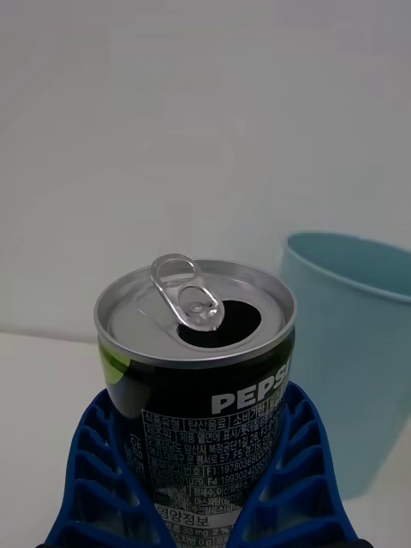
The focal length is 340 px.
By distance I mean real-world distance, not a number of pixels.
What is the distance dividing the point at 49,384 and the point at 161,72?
373 mm

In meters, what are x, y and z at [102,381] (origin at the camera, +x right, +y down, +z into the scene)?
(-0.126, 0.130, 0.414)

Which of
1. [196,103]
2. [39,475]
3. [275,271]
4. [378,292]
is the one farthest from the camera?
[275,271]

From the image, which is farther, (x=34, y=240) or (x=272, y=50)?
(x=34, y=240)

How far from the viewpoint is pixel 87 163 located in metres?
0.392

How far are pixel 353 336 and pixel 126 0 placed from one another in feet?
1.235

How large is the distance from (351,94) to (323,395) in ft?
1.035

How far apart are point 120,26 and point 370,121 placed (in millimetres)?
285

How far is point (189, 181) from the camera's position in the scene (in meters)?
0.402

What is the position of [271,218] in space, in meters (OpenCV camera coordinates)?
(0.085, -0.071, 0.421)

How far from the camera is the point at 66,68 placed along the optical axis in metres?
0.351

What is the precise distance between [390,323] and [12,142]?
42.3cm

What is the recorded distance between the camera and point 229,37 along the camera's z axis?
0.342 m

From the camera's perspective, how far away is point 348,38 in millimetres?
344

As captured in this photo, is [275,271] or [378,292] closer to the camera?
[378,292]

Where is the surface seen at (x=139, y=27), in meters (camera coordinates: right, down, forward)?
(-0.065, -0.251, 0.337)

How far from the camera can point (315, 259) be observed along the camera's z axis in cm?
37.2

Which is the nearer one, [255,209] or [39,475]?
[39,475]

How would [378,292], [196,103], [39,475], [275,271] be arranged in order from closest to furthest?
1. [378,292]
2. [39,475]
3. [196,103]
4. [275,271]

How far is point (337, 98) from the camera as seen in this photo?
366 millimetres

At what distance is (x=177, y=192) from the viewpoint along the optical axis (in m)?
0.407

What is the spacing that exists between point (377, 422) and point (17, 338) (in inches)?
17.42

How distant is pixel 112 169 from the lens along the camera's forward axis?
1.295 feet
